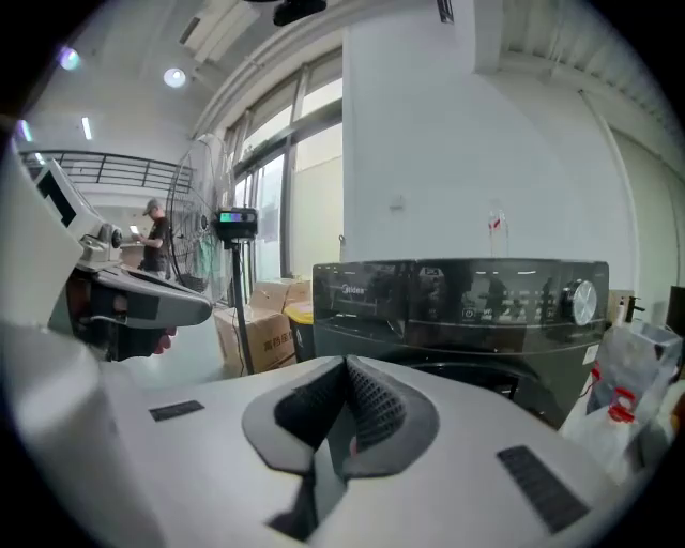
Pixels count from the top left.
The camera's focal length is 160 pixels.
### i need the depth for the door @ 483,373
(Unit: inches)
7.5

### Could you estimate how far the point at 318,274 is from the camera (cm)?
36.1

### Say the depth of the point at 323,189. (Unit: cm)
165.2

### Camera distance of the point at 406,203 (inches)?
38.8

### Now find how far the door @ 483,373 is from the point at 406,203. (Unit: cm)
102.5

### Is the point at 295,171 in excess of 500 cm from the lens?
no

